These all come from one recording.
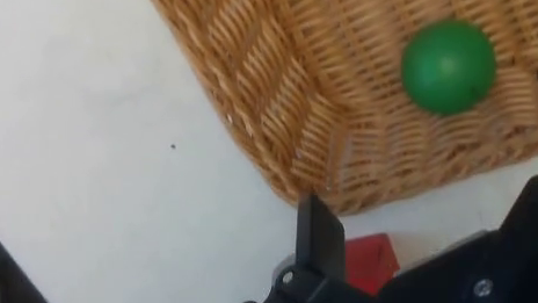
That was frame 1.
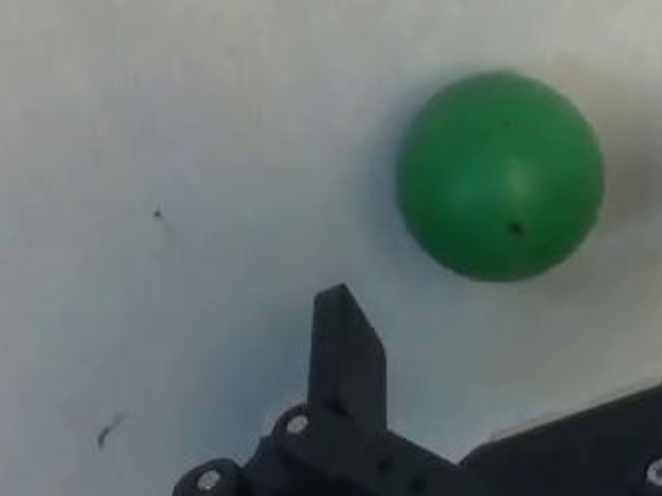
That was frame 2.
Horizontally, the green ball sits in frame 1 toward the right.
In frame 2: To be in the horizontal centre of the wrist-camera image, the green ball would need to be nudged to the left.
